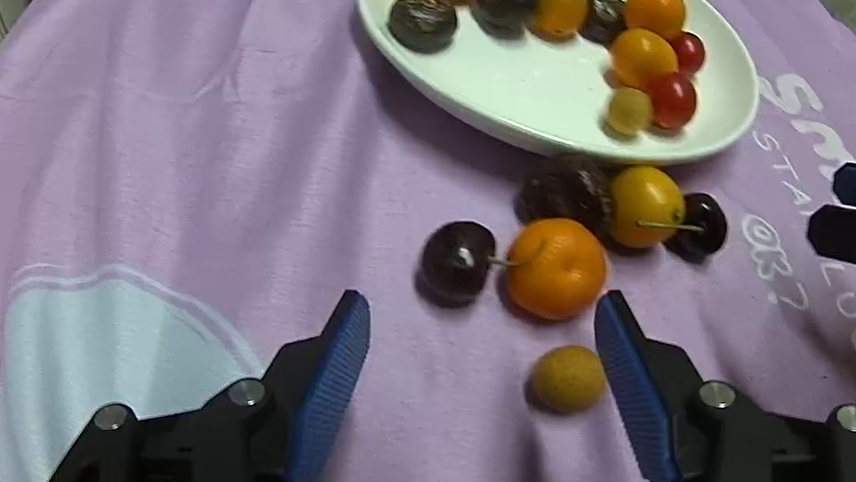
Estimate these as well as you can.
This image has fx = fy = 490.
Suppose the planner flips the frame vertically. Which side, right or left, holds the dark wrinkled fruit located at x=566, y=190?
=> right
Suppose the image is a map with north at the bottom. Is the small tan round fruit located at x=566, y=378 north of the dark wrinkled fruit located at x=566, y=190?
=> yes
